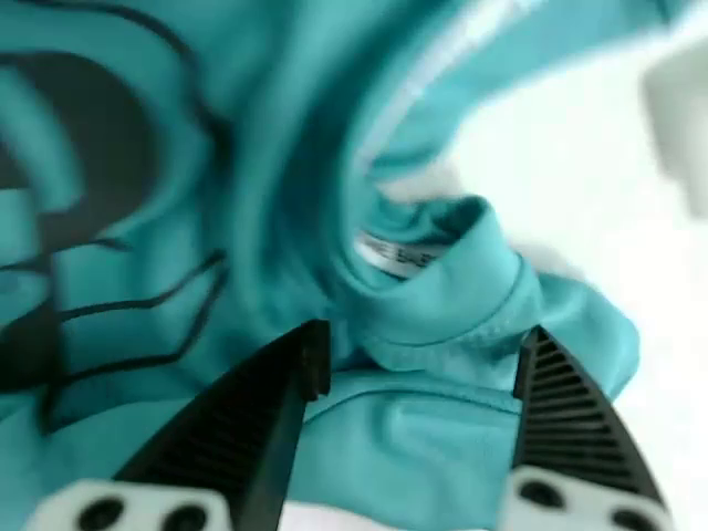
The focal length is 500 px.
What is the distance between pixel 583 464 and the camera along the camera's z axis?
83mm

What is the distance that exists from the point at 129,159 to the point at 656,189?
0.420 feet

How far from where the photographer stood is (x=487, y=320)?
11.9cm

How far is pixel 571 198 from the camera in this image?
129 millimetres

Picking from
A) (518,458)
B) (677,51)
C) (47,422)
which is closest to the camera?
(518,458)

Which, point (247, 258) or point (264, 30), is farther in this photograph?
point (247, 258)

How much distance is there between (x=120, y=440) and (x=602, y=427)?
0.377ft

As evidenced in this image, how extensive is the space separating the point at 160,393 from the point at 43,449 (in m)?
0.031

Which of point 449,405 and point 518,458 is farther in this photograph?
point 449,405

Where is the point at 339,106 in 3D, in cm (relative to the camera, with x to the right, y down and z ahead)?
(-0.3, -3.1, 10.0)

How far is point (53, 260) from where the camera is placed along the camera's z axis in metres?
0.127

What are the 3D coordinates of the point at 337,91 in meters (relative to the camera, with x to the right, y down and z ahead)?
(-0.003, -0.035, 0.100)

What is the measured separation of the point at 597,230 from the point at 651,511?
0.079 m

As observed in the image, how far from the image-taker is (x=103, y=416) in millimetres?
135

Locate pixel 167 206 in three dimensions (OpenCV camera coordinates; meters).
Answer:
(-0.044, -0.014, 0.119)

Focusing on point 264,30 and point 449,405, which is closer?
point 264,30

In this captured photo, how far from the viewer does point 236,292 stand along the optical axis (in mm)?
130

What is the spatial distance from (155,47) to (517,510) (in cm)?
10.5

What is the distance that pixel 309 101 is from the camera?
9.8cm

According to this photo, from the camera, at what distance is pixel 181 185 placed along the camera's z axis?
115 millimetres

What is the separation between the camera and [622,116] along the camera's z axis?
120 mm

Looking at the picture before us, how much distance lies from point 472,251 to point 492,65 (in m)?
0.040

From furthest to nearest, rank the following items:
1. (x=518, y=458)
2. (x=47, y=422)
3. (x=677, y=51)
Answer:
(x=47, y=422) → (x=677, y=51) → (x=518, y=458)
